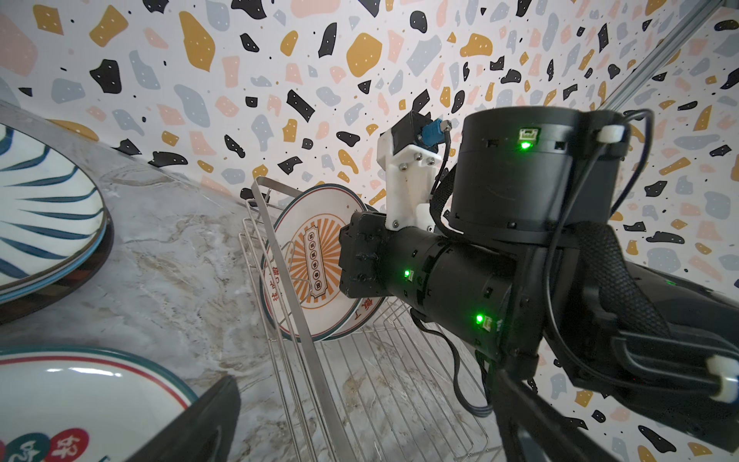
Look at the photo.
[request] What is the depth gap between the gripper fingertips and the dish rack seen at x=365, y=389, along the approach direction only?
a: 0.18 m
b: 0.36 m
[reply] a
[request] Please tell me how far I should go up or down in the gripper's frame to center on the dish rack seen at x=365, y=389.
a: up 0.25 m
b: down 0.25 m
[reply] b
